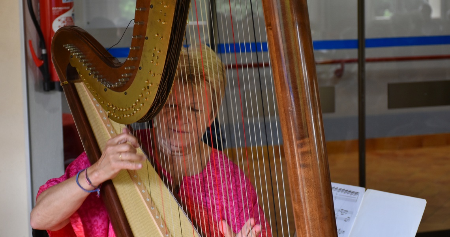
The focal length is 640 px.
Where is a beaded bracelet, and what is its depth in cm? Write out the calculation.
Position in the image: (86, 190)
Opposite edges: (76, 175), (99, 195)
Apparent size = √((99 − 76)² + (195 − 175)²) = 30 px
Physical size ≈ 6.8 cm
Distance = focal length × physical size ÷ apparent size = 640 × 6.8 ÷ 30 = 145.1 cm
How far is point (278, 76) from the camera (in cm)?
96.4
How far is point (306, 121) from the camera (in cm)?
95.7
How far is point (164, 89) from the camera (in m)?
1.242
